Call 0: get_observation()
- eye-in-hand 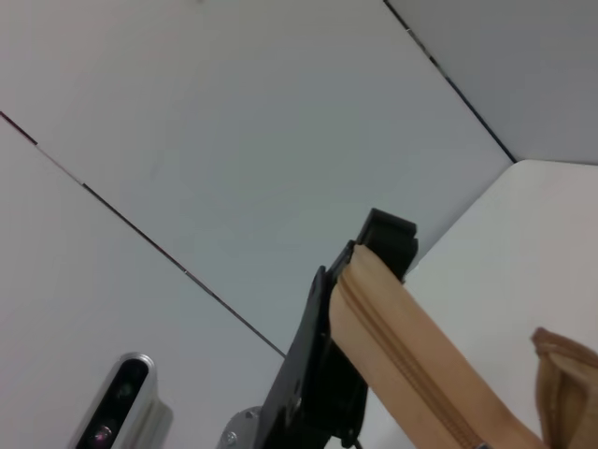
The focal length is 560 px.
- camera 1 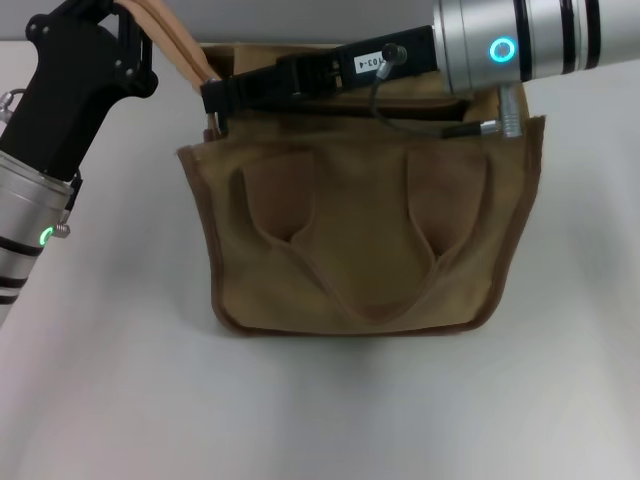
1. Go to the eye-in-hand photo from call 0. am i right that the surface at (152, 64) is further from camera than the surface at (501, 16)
yes
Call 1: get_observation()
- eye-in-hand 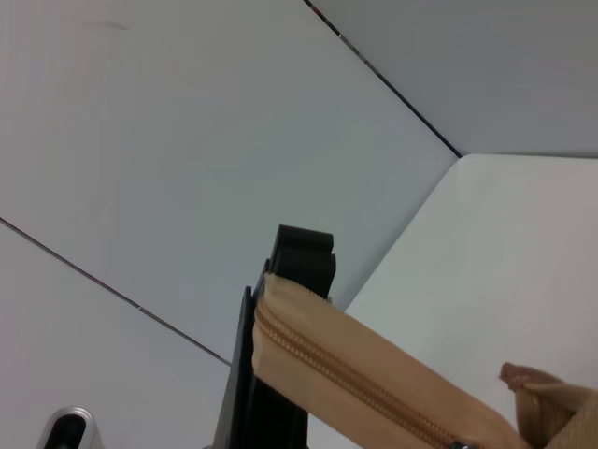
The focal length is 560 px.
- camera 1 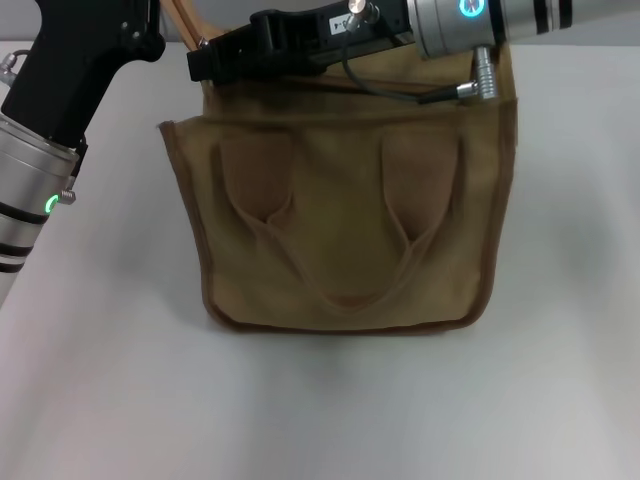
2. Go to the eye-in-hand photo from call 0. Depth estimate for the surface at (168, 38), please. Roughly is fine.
64 cm
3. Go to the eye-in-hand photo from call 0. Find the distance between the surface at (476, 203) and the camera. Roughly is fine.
74 cm
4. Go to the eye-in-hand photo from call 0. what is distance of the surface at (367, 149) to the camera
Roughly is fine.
72 cm
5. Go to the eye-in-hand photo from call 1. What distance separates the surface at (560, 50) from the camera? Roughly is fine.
46 cm
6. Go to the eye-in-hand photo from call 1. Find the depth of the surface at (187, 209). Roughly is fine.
67 cm
